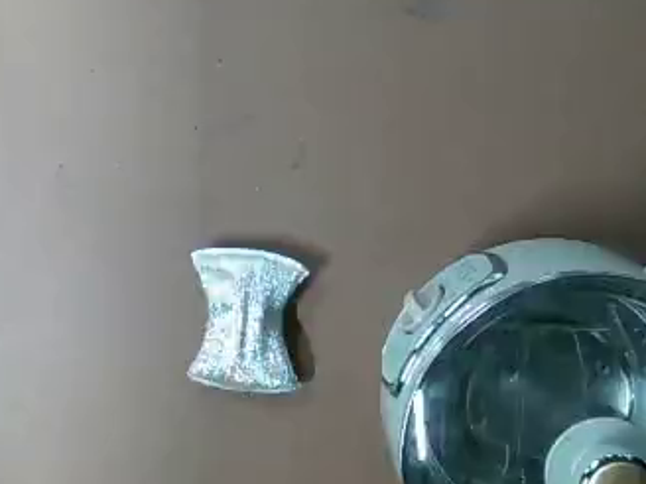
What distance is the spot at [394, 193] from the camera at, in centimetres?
60.6 centimetres
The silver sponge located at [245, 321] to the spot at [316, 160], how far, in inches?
5.5 inches
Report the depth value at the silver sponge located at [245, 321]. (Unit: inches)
23.9 inches
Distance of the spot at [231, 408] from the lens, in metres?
0.634 metres
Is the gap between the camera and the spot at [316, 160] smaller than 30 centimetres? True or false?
false
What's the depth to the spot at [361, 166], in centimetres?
60.4 centimetres
